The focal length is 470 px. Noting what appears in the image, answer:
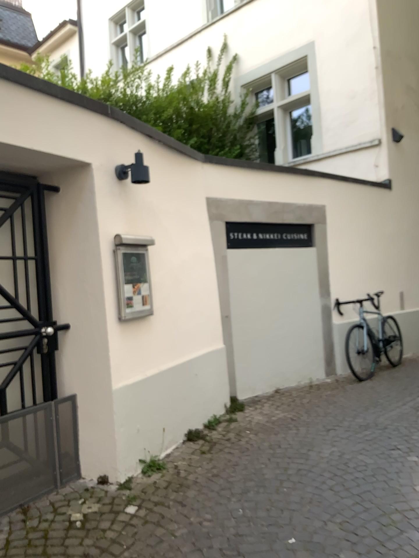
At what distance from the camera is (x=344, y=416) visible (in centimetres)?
418

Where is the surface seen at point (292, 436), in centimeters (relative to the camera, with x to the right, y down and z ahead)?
(66, 128, 378)

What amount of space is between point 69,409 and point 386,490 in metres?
2.07

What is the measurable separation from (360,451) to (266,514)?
108 centimetres

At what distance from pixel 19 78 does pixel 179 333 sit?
2.21m

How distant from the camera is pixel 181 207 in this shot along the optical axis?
423 centimetres

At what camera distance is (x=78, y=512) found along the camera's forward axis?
2713mm

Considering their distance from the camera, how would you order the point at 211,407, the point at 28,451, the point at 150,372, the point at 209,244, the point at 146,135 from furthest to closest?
the point at 209,244
the point at 211,407
the point at 146,135
the point at 150,372
the point at 28,451

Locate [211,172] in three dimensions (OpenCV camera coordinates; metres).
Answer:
(0.01, -1.05, 4.71)

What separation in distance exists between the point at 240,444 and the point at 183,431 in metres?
0.51

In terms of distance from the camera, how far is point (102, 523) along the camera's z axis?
2.61 m

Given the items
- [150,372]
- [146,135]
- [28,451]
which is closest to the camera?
[28,451]

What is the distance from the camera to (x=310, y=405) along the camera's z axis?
455cm

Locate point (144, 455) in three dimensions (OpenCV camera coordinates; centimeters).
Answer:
(-47, 125, 330)

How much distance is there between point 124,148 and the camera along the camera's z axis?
3.41 metres

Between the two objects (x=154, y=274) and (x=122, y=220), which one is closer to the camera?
(x=122, y=220)

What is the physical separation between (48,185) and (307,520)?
2654 millimetres

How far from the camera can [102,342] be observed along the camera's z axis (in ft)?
10.1

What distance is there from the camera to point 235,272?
5.00m

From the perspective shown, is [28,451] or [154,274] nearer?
[28,451]

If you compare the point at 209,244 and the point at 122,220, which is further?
the point at 209,244

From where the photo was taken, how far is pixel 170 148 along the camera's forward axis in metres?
4.12

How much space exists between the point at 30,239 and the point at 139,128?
1.26m
